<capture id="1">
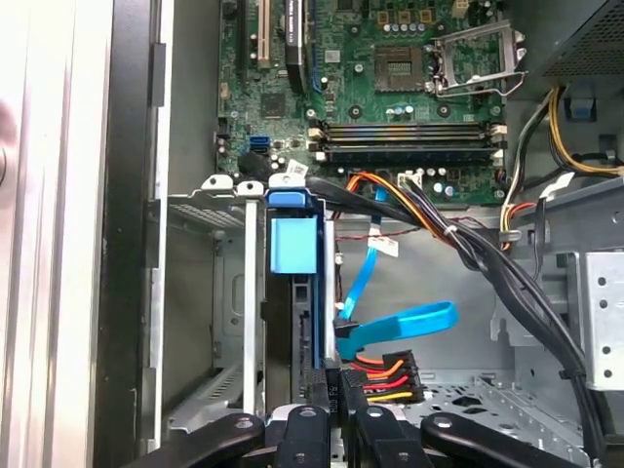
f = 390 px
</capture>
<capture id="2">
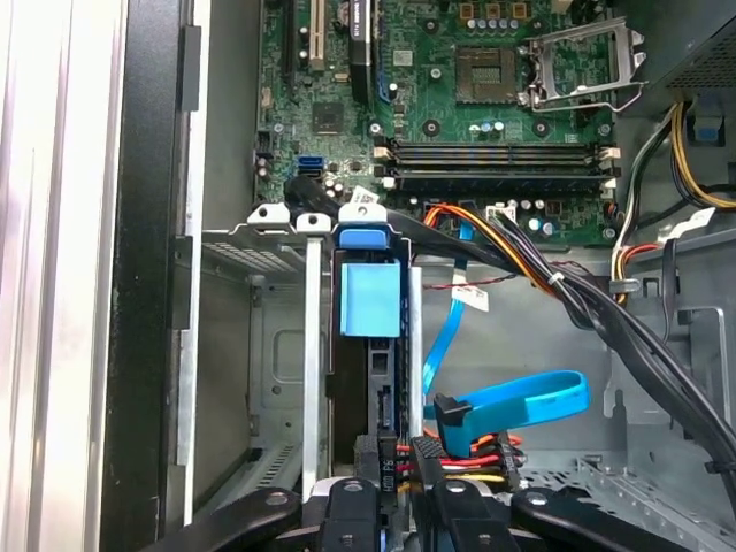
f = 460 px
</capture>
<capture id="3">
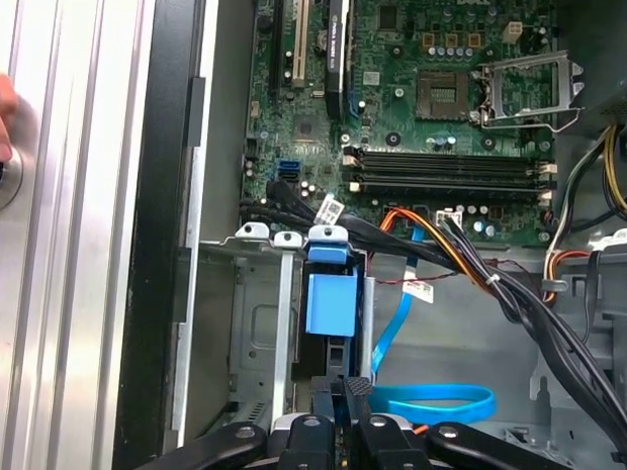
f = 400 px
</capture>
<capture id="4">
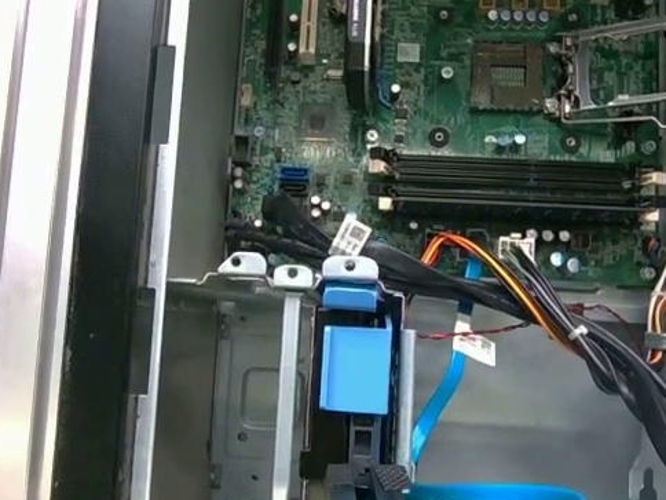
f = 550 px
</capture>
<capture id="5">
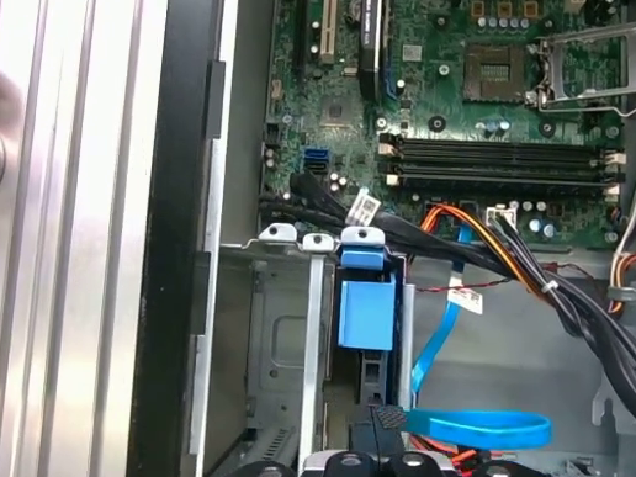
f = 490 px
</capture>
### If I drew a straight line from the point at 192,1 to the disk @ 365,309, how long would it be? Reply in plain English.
As the crow flies, the point at 192,1 to the disk @ 365,309 is 13.7 cm.

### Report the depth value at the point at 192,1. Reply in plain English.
The image puts the point at 192,1 at a depth of 19.3 cm.

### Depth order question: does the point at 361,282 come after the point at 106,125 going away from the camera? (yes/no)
no

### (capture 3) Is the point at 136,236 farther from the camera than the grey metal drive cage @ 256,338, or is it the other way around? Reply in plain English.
Of the two, the point at 136,236 and the grey metal drive cage @ 256,338, the farther is the grey metal drive cage @ 256,338.

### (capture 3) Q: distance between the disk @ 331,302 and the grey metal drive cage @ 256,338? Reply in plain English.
The real-world distance between the disk @ 331,302 and the grey metal drive cage @ 256,338 is approximately 17.3 cm.

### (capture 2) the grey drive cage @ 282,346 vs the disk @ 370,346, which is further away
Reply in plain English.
Of the grey drive cage @ 282,346 and the disk @ 370,346, the one sitting further away is the grey drive cage.

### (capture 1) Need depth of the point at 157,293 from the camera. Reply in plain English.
The camera sees the point at 157,293 at a depth of 17.5 cm.

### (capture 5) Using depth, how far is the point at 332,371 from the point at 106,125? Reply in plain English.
The direct distance between the point at 332,371 and the point at 106,125 works out to 29.6 cm.

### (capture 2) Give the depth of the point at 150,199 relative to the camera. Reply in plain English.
Seen from the camera, the point at 150,199 lies at a depth of 15.0 cm.

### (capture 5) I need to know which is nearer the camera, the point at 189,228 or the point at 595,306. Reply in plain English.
Comparing the point at 189,228 and the point at 595,306, the smaller distance from the camera belongs to the point at 189,228.

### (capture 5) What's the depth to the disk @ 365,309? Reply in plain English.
The image puts the disk @ 365,309 at a depth of 17.8 cm.

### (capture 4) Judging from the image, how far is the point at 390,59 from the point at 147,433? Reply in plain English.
From the point at 390,59 to the point at 147,433 it is 25.5 cm.

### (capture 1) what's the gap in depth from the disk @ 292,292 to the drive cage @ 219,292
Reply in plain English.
With the disk @ 292,292 set to zero depth, the drive cage @ 219,292 sits at 15.0 cm.

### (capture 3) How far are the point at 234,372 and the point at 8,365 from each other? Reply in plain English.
Taking depth into account, the point at 234,372 and the point at 8,365 are 20.3 cm apart.

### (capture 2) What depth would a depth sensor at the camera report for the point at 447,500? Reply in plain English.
Measured from the camera, the point at 447,500 is 10.4 cm away.

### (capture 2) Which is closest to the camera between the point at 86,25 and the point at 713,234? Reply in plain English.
Looking at the point at 86,25 and the point at 713,234, what sits nearer the lens is the point at 713,234.

